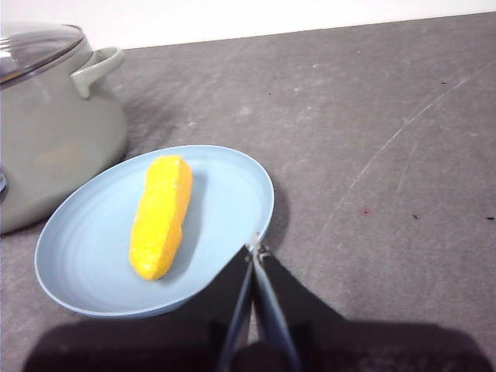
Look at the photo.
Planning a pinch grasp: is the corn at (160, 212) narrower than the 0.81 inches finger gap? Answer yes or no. No.
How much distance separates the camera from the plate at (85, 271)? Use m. 0.282 meters.
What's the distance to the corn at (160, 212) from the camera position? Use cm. 27.6 centimeters.
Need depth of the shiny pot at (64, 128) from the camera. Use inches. 12.6 inches.
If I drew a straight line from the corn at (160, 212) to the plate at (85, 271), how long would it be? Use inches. 3.1 inches.
